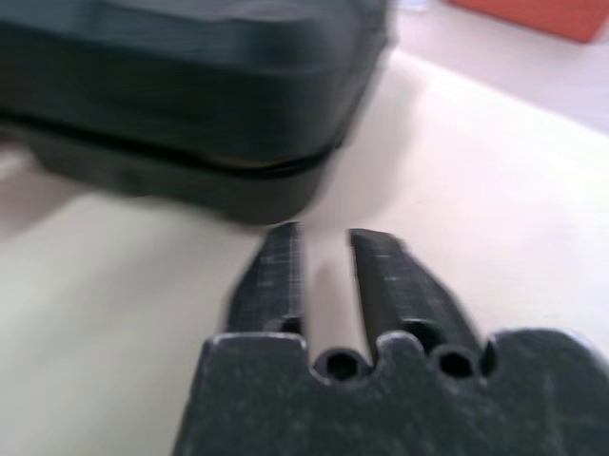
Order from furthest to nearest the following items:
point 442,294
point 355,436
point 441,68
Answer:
1. point 441,68
2. point 442,294
3. point 355,436

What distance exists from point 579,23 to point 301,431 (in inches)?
14.65

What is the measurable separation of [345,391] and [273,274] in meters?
0.029

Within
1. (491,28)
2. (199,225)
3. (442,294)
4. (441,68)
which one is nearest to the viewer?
(442,294)

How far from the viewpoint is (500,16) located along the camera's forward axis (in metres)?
0.298

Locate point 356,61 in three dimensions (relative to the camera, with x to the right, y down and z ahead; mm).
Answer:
(20, -57, 134)

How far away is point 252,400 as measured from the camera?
5.3 cm

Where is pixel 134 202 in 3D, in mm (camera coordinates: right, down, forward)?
(-63, -8, 143)

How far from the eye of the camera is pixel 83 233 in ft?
0.445

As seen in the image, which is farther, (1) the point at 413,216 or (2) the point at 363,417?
(1) the point at 413,216

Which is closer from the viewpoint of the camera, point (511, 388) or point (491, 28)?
point (511, 388)

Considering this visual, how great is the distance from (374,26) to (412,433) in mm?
151

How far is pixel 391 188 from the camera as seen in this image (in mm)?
170

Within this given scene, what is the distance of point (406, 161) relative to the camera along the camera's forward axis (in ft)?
0.608

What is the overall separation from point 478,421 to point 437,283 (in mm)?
31

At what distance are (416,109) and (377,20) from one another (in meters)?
0.073

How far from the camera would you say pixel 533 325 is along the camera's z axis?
131 millimetres

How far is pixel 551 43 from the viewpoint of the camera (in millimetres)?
308

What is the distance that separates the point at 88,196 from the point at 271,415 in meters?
0.127

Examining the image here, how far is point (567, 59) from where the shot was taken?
29.2 centimetres

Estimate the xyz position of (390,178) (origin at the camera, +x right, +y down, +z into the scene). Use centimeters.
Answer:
(4.1, -2.1, 17.4)

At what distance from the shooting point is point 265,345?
0.062 metres
